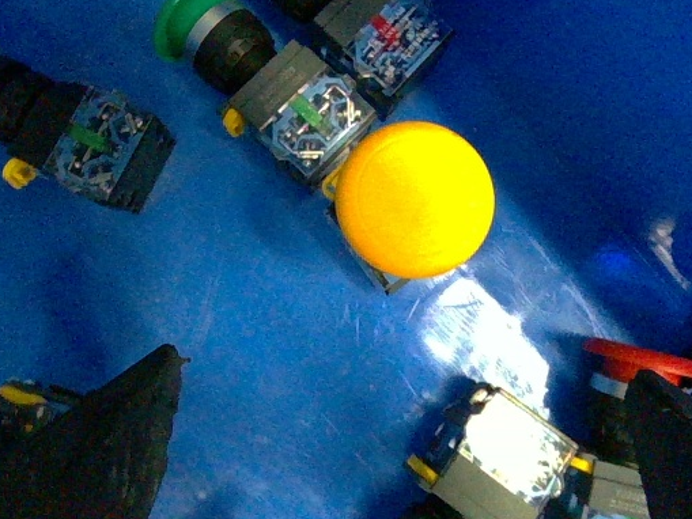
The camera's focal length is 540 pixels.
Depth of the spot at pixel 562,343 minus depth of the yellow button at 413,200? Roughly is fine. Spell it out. seventy-six millimetres
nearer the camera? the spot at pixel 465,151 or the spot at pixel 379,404 the spot at pixel 465,151
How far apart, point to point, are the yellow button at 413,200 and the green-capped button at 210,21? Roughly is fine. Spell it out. one hundred five millimetres
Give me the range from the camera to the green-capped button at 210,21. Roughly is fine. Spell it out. one hundred seventy-nine millimetres
